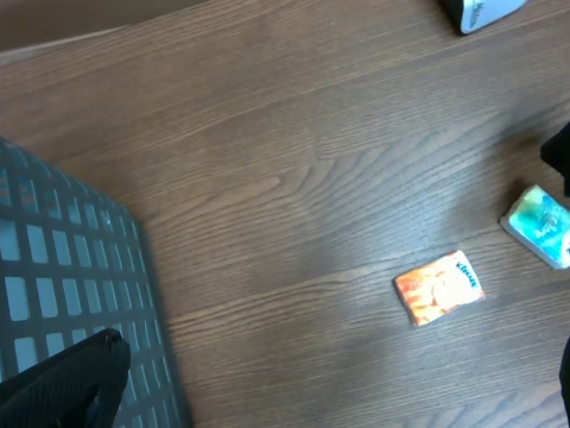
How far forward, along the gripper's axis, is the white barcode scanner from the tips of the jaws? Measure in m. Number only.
0.409

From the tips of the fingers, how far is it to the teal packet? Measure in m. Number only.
0.337

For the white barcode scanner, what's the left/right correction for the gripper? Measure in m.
right 0.164

